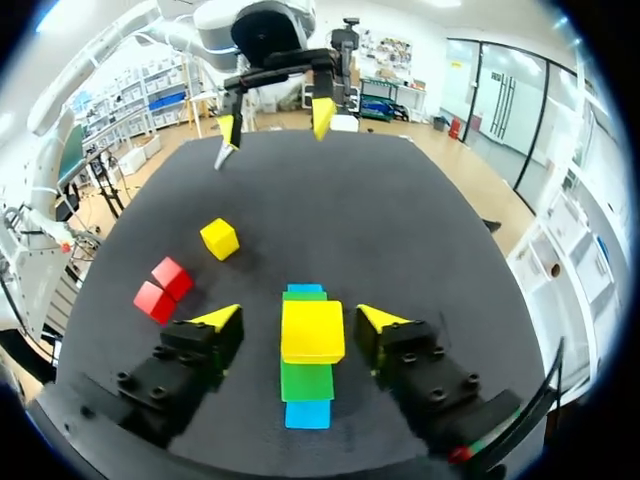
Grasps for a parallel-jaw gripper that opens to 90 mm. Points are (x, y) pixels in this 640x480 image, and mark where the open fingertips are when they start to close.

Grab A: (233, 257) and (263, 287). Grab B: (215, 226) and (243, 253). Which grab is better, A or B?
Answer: B

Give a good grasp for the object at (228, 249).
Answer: [[195, 252], [249, 234]]

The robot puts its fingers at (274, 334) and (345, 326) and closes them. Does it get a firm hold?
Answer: Yes

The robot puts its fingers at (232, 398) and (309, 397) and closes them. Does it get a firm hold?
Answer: No

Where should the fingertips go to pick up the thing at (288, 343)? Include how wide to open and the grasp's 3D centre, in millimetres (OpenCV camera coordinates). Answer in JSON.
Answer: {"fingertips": [[268, 341], [352, 342]], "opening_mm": 52, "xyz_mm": [3, 68, 117]}

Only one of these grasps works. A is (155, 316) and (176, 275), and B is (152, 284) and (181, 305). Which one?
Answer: B

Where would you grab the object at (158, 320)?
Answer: [[152, 327], [186, 266]]

